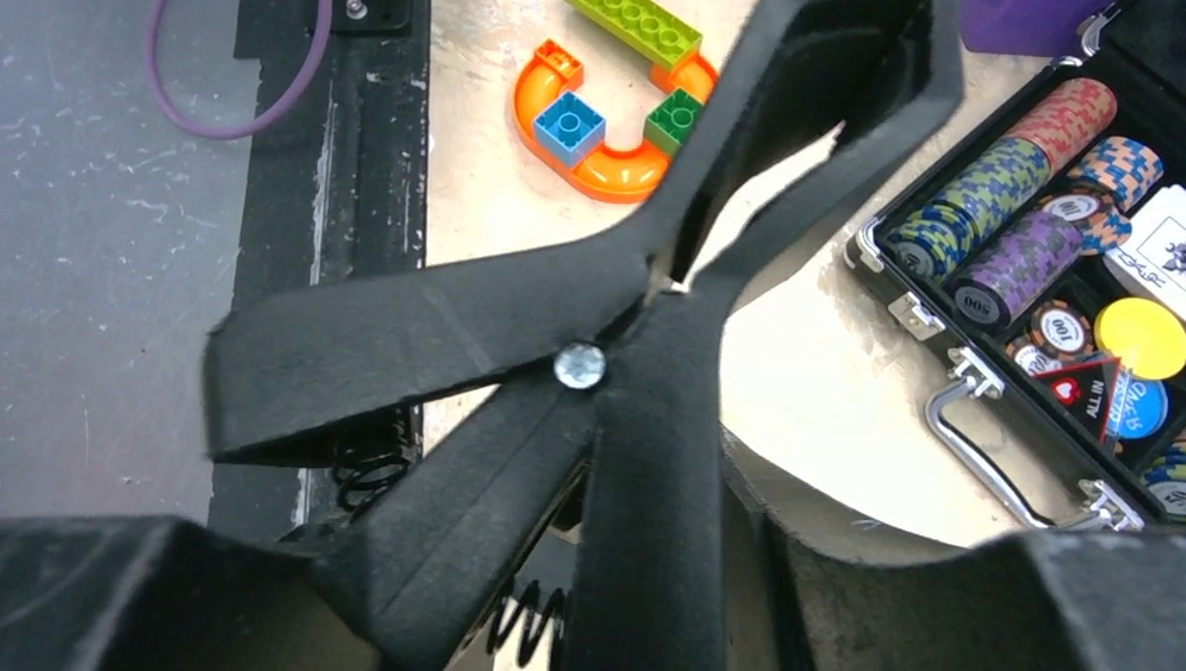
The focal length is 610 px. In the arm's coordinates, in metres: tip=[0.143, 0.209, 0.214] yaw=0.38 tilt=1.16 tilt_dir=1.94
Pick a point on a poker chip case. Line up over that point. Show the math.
Poker chip case: at (936, 227)
Spot straight below the gripper: (596, 451)
Error right in the picture ≈ 0.195 m
Error up in the picture ≈ 0.152 m
Picture right, in the arm's axes = (cos(yaw), sin(yaw)) = (cos(0.38), sin(0.38)) = (0.929, 0.371)
Picture up, in the arm's axes = (-sin(yaw), cos(yaw)) = (-0.371, 0.929)
Move = error right × picture right + error up × picture up = 0.195 × (0.929, 0.371) + 0.152 × (-0.371, 0.929) = (0.125, 0.214) m
Target = tip + move = (0.143, 0.209) + (0.125, 0.214) = (0.268, 0.423) m
Distance to move = √(0.125² + 0.214²) = 0.248 m
Lined up before moving (within 0.02 m)? 0.248 ≥ 0.02, so no
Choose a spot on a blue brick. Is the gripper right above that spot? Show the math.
Blue brick: at (569, 126)
Spot straight below the gripper: (596, 451)
Error right in the picture ≈ -0.013 m
Error up in the picture ≈ 0.226 m
Picture right, in the arm's axes = (cos(yaw), sin(yaw)) = (cos(0.38), sin(0.38)) = (0.929, 0.371)
Picture up, in the arm's axes = (-sin(yaw), cos(yaw)) = (-0.371, 0.929)
Move = error right × picture right + error up × picture up = -0.013 × (0.929, 0.371) + 0.226 × (-0.371, 0.929) = (-0.096, 0.205) m
Target = tip + move = (0.143, 0.209) + (-0.096, 0.205) = (0.047, 0.414) m
Distance to move = √((-0.096)² + 0.205²) = 0.226 m
Lined up (within 0.02 m)? 0.226 ≥ 0.02, so no
